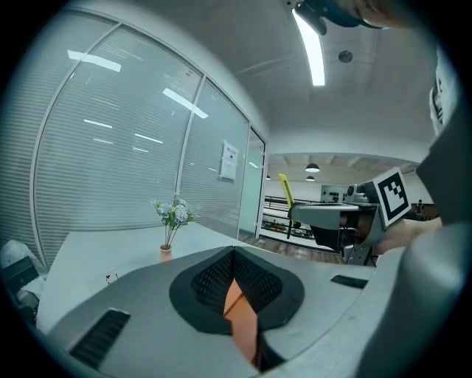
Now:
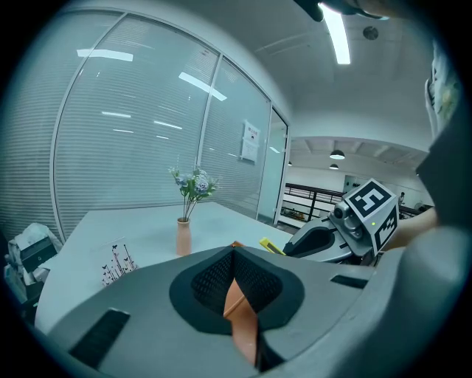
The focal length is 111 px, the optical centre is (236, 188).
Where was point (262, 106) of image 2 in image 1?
[240, 126]
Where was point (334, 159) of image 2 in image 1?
[310, 172]
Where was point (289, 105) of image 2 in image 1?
[266, 125]
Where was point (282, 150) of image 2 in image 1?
[260, 167]
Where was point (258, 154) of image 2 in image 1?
[237, 172]
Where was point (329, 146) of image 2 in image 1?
[305, 160]
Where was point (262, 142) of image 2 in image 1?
[241, 159]
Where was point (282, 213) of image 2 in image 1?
[263, 227]
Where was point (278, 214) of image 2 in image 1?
[259, 228]
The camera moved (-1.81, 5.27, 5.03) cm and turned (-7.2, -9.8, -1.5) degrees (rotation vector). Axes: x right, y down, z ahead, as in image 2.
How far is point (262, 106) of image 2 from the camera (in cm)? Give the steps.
Same point in image 1: (240, 126)
Lens distortion: too large to triangulate
Estimated depth ≈ 147.7 cm
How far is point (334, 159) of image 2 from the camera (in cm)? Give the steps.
Same point in image 1: (310, 172)
Lens distortion: too large to triangulate
Estimated depth ≈ 298.3 cm
